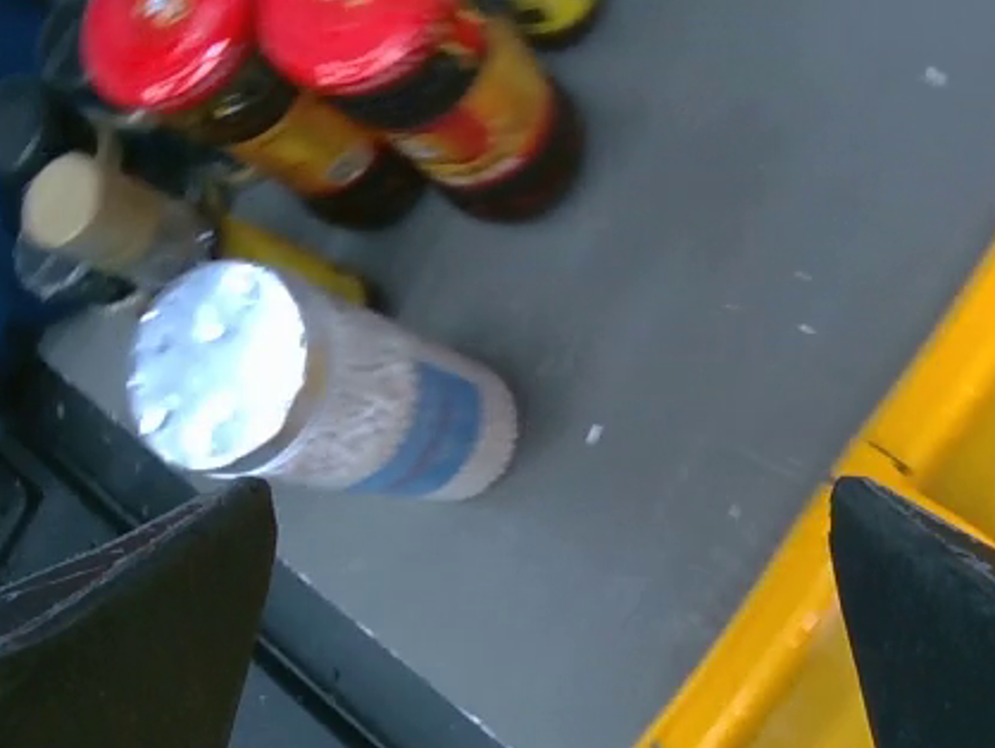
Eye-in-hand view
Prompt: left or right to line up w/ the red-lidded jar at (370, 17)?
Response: left

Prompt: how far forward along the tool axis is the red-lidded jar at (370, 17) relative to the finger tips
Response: 16.8 centimetres

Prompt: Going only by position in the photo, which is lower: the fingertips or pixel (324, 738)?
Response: pixel (324, 738)

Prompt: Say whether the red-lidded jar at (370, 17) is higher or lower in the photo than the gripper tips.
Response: higher

